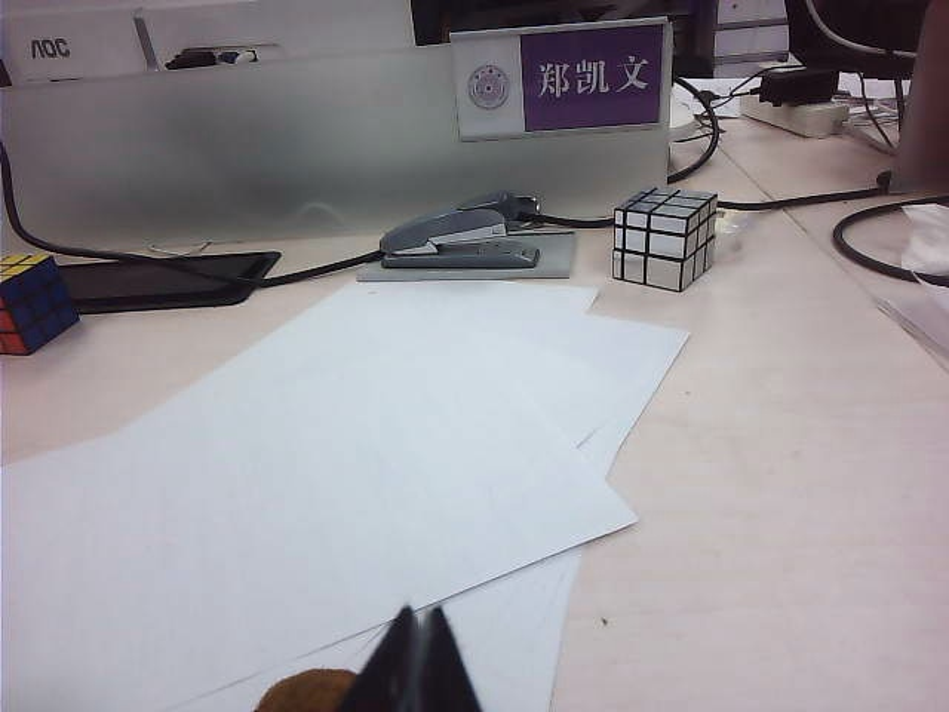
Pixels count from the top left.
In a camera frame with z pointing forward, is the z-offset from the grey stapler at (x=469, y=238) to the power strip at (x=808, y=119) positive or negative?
Positive.

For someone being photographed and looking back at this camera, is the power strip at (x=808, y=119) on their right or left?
Left.

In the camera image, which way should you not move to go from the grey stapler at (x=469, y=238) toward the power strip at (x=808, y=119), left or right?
Left.

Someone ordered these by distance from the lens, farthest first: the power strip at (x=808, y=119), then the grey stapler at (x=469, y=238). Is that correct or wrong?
Correct.

